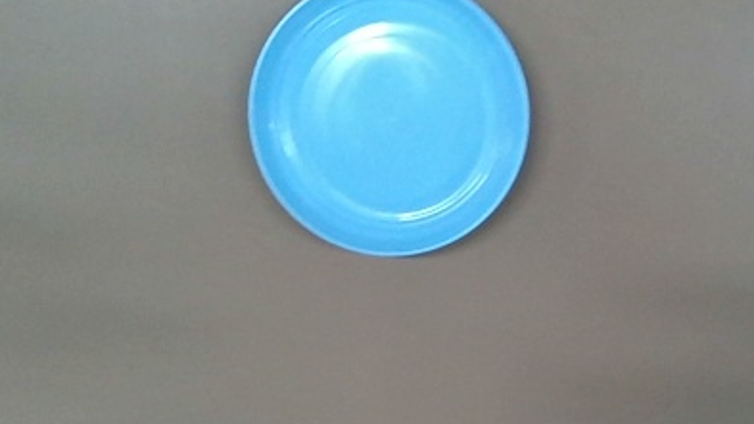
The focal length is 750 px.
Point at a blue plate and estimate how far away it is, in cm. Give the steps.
Position in the image: (390, 93)
Endpoints: (250, 114), (528, 114)
Apparent span = 528 - 250 = 278 px
Physical span ≈ 20.0 cm
Distance from the camera = focal length · physical span / apparent span = 750 · 20.0 / 278 = 54.0 cm
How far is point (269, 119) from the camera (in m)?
0.541
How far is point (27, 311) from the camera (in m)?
0.591
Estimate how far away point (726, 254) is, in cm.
56.5
